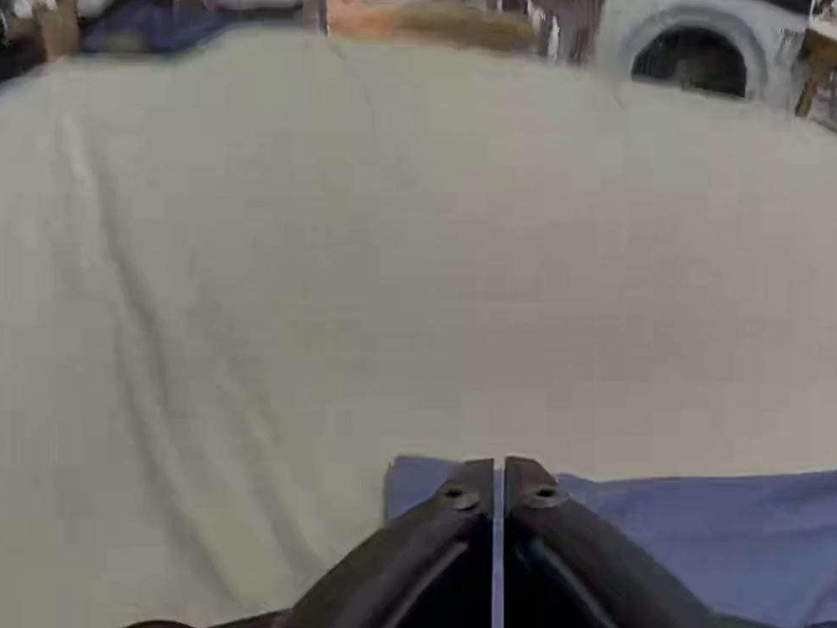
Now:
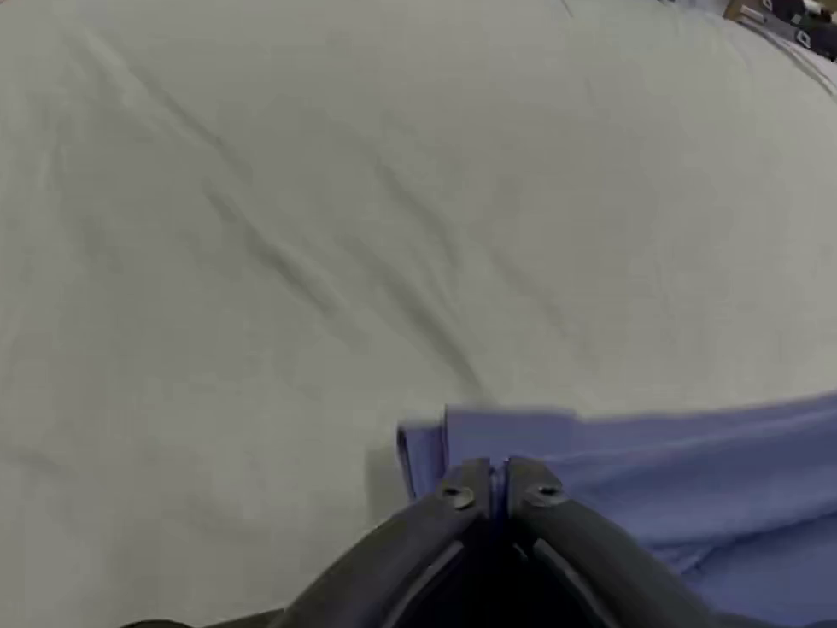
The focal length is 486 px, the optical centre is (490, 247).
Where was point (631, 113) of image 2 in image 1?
[701, 286]
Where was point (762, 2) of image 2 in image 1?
[828, 80]
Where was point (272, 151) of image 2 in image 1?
[223, 366]
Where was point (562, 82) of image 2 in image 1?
[615, 242]
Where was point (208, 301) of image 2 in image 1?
[123, 582]
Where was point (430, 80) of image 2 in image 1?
[443, 250]
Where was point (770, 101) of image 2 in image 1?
out of view
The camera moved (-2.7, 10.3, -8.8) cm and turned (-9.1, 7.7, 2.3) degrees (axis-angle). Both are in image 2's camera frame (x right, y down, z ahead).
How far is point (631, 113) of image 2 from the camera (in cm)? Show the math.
In image 1: (701, 286)
Lens distortion: too large to triangulate
Depth ≈ 47.5 cm
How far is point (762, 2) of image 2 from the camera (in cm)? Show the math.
In image 1: (828, 80)
Lens distortion: too large to triangulate
Depth ≈ 442.9 cm
